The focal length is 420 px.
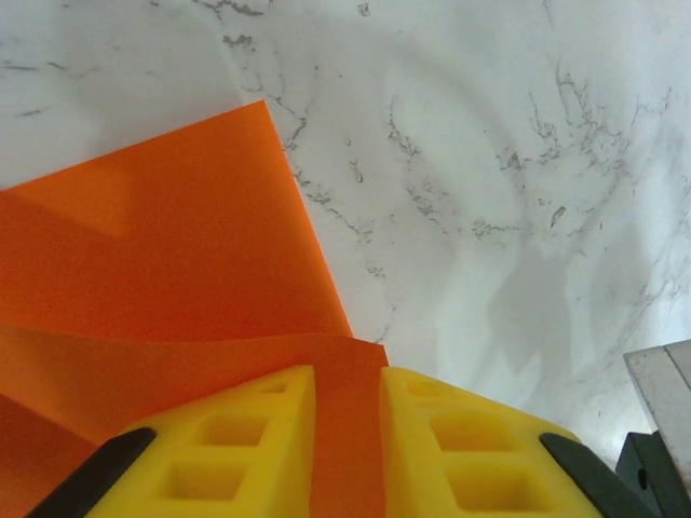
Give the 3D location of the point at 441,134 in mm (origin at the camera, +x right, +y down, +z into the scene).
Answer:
(31, -40, 136)

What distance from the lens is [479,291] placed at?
158 mm

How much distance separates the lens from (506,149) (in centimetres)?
15.9

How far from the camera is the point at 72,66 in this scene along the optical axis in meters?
0.075

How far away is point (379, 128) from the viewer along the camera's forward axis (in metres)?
0.120

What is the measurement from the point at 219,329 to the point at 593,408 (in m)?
0.234

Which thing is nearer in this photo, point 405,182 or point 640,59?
point 405,182

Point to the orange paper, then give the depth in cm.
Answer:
(162,236), 8.5 cm

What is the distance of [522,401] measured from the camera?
0.613 ft

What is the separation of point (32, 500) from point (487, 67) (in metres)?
0.169

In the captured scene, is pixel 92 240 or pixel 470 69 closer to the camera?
pixel 92 240

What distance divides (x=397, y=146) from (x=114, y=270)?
0.270ft

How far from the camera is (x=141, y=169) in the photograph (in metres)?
0.081

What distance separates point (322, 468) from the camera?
0.107 metres

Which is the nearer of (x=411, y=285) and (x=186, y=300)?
(x=186, y=300)

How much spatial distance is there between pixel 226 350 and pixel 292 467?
31 mm

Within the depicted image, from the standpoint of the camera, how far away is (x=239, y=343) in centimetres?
8.8

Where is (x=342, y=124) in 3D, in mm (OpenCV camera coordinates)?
(0, -35, 112)
